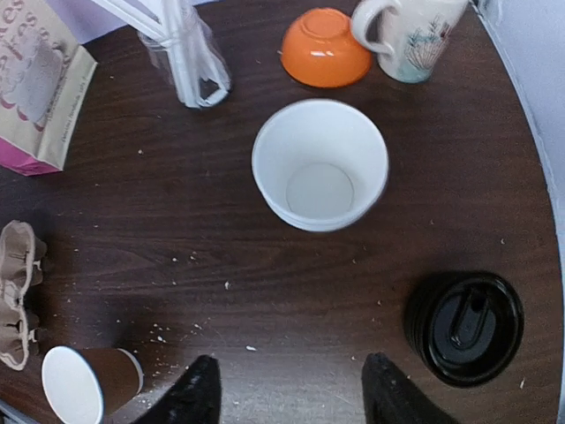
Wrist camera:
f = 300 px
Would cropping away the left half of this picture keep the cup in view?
No
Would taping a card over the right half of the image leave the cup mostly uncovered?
Yes
